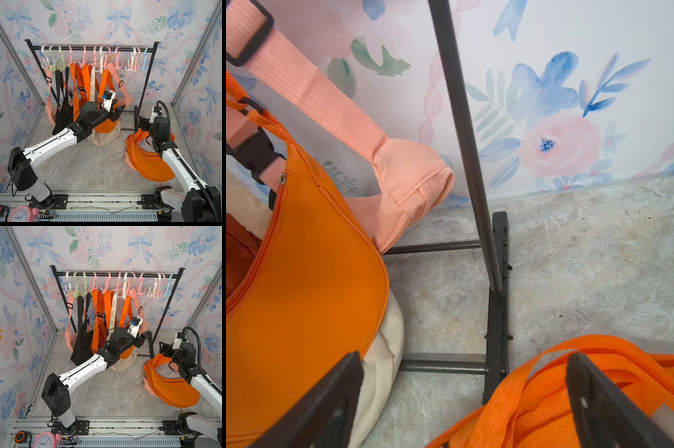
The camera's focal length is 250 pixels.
What do the fingertips have to move, sideways, up/down and forward/back, to reach the peach bag located at [408, 182]? Round it. Left by 7 centimeters / up by 0 centimeters / forward by 20 centimeters.
By how much should the gripper move forward to bring its tips level with the hanging orange bag located at [300, 291]? Round it. Around 16 centimeters.
how far left-right is the hanging orange bag located at [300, 291] relative to the hand
Round it. Left by 20 centimeters.
